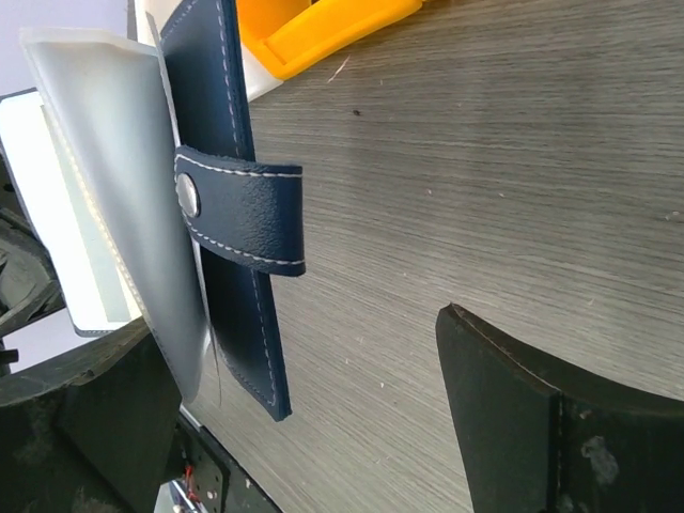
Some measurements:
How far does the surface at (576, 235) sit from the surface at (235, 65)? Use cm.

18.2 centimeters.

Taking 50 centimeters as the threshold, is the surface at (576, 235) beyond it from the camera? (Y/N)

N.

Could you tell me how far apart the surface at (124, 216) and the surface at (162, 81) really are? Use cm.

3.1 centimeters.

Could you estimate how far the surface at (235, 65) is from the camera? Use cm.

8.3 centimeters.

